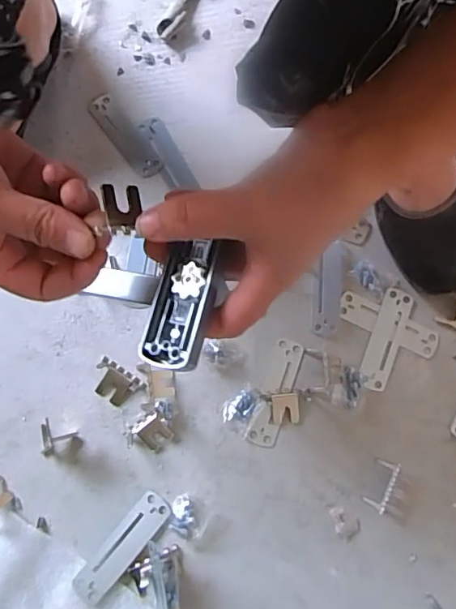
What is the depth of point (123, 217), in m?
0.268
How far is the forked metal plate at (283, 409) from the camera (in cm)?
44.9
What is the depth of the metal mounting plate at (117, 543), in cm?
42.6
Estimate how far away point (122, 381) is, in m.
0.450
